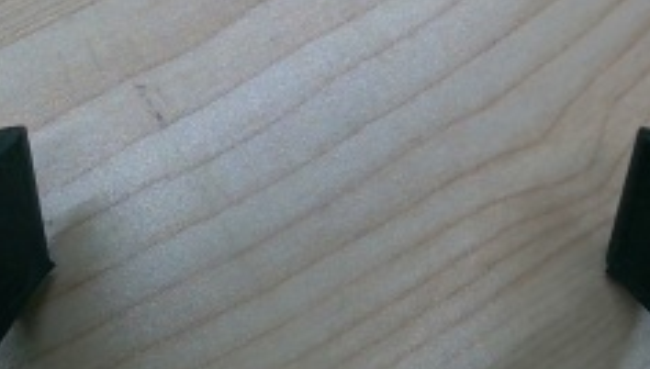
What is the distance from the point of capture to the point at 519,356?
0.099 metres

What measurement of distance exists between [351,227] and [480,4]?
56mm

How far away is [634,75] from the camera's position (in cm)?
12.1

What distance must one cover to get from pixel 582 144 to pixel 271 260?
6.2 centimetres

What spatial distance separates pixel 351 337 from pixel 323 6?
0.215ft

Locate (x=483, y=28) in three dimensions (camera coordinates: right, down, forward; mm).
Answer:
(32, -31, 122)

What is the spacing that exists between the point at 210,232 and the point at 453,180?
44 mm

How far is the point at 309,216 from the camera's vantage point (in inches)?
4.14

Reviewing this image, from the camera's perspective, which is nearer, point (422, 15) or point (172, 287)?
point (172, 287)

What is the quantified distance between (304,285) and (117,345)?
0.032 m

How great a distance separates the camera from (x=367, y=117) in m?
0.113

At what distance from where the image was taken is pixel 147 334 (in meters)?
0.096

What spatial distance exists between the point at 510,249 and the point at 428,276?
0.016 m

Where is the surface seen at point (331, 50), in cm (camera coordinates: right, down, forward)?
(0.1, -2.6, 11.8)

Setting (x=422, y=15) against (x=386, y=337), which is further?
(x=422, y=15)

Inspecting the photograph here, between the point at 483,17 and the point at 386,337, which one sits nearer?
the point at 386,337

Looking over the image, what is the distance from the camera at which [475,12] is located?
0.124 meters

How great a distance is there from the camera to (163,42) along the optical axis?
11.6 cm

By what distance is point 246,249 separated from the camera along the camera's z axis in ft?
0.336

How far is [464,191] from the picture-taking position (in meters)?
0.109

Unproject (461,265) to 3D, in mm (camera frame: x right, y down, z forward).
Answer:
(23, 14, 104)
